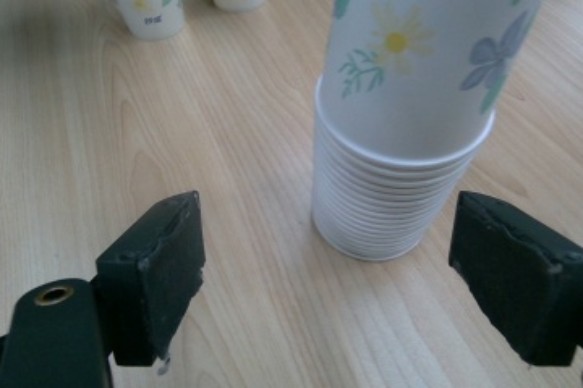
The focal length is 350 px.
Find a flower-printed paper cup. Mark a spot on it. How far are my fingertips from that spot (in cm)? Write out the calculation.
Where the fingertips would meet: at (326, 214), depth ≈ 11.2 cm
Flower-printed paper cup: at (153, 16), depth ≈ 31.4 cm
Forward = object depth − fingertip depth = 31.4 − 11.2 = 20.2 cm
Right of the fingertips ≈ -14.0 cm
Down from the fingertips ≈ -16.5 cm
Total distance = √(forward² + right² + down²) = √(20.2² + (-14.0)² + (-16.5)²) = 29.6 cm
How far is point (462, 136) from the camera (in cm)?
12.2
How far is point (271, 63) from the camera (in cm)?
30.3
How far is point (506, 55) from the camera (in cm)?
10.1
